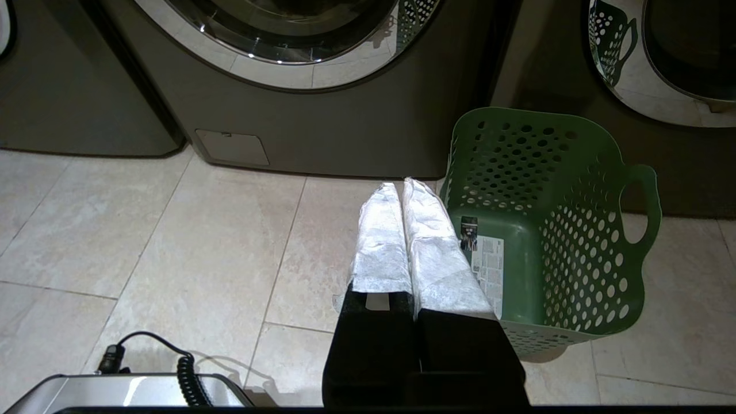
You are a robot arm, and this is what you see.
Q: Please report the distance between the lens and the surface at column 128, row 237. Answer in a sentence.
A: Seen from the camera, the surface at column 128, row 237 lies at a depth of 909 mm.
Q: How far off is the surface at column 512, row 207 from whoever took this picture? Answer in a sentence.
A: In this image, the depth of the surface at column 512, row 207 is roughly 873 mm.
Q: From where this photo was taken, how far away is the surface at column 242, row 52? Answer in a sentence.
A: The depth of the surface at column 242, row 52 is 664 mm.
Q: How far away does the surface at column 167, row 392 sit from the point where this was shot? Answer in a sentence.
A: The depth of the surface at column 167, row 392 is 482 mm.
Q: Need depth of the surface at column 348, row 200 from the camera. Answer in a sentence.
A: The surface at column 348, row 200 has a depth from the camera of 951 mm.
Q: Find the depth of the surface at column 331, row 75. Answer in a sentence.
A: The camera depth at the surface at column 331, row 75 is 689 mm.
